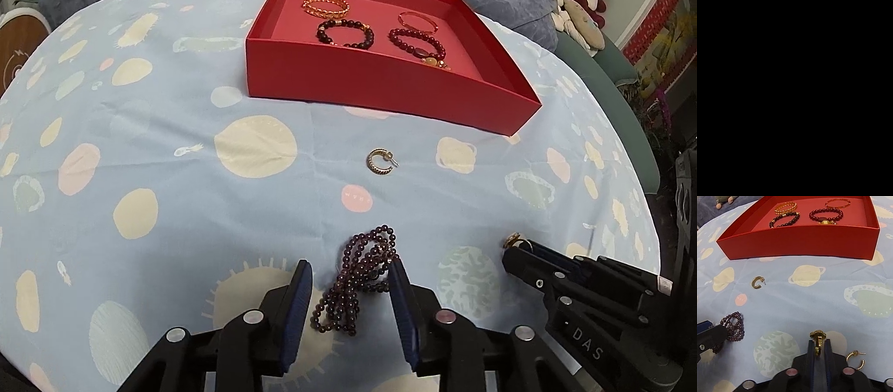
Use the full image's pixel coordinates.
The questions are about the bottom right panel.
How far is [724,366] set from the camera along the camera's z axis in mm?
137

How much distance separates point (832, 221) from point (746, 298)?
0.596ft

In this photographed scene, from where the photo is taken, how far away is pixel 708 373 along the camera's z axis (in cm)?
13.7

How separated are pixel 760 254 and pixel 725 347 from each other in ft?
0.461

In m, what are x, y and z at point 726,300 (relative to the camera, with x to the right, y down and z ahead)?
(-0.101, 0.006, 0.189)

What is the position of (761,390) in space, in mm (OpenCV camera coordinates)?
(-21, 52, 63)

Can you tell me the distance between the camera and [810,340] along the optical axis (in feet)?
0.379

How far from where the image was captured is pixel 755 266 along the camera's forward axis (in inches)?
8.13

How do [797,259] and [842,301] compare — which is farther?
[797,259]

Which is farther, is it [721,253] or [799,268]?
[721,253]

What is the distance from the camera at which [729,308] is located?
179 mm

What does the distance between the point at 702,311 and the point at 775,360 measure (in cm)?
16.0

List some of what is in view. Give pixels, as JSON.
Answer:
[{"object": "ring", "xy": [818, 342]}]

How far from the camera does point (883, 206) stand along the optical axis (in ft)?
0.767

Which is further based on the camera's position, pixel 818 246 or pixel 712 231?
pixel 712 231

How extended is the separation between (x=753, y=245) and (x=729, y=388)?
0.190m

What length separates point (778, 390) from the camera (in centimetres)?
5.8

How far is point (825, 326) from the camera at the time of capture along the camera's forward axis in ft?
0.425
